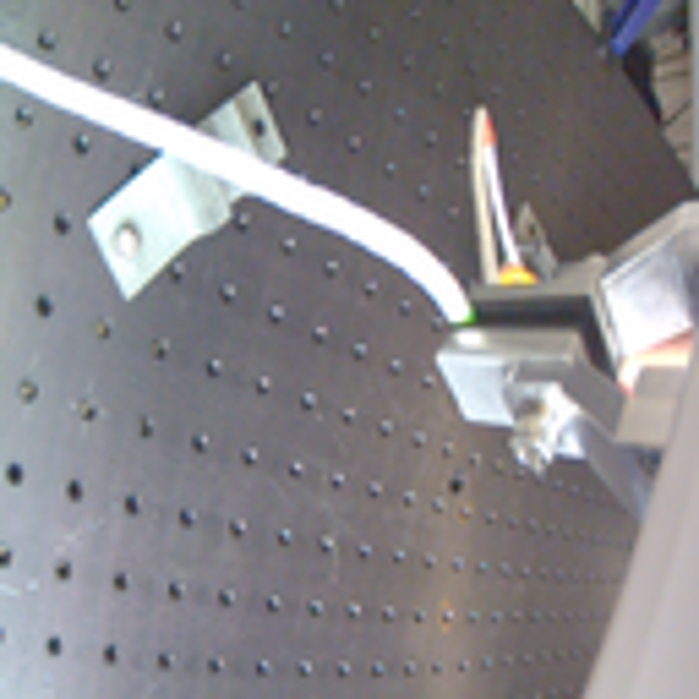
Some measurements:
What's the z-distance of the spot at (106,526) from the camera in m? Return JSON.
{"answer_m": 0.211}
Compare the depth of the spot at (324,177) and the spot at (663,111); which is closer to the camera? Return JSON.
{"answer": "spot at (324,177)"}
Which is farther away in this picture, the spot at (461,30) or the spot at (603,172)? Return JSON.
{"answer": "spot at (603,172)"}
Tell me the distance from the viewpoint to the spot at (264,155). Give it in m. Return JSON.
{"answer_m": 0.247}
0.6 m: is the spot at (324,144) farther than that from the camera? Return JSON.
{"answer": false}
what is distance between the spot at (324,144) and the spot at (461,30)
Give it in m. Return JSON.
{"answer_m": 0.123}
